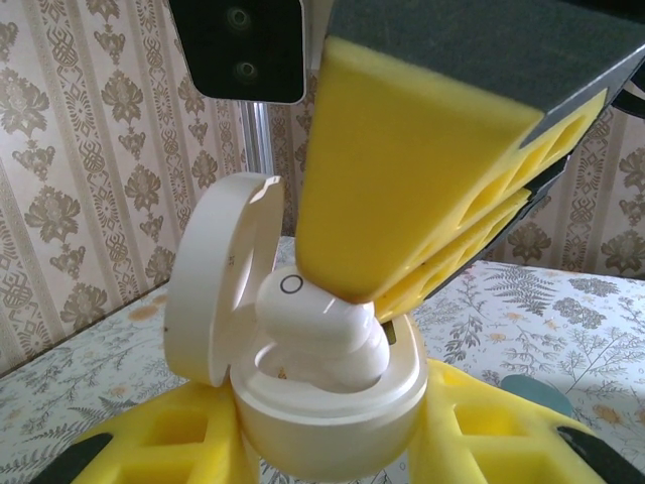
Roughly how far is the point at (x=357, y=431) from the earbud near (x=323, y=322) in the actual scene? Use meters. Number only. 0.018
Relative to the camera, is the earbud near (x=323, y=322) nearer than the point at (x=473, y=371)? Yep
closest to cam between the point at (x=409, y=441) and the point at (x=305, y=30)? point at (x=409, y=441)
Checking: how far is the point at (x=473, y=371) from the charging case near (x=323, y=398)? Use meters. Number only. 0.402
